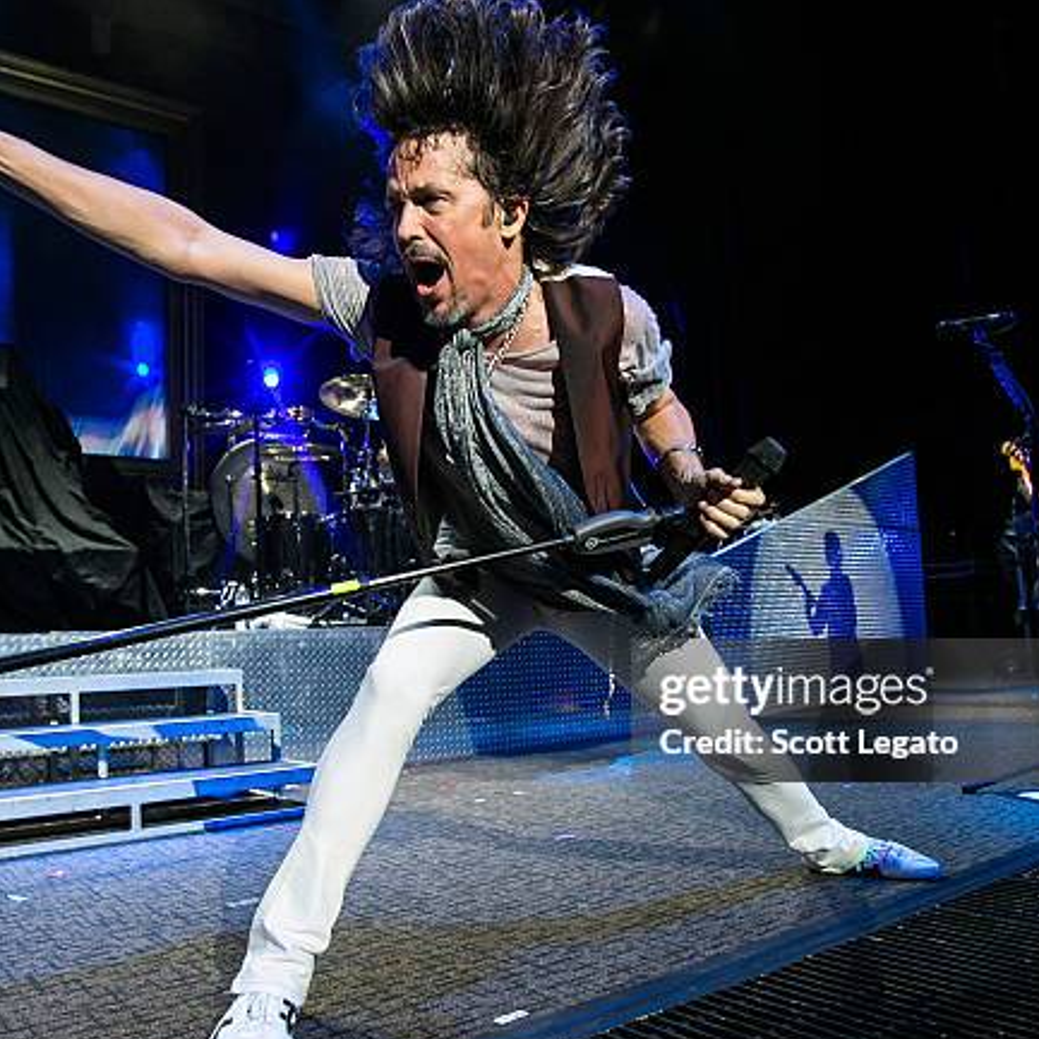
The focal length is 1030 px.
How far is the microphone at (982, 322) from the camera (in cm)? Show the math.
Edges: (937, 331), (1018, 318)
Physical span parallel to the image plane ≈ 34.9 cm
Apparent span = √((1018 - 937)² + (331 - 318)²) = 82 px
Distance from the camera = focal length × physical span / apparent span = 1030 × 34.9 / 82 = 438.4 cm
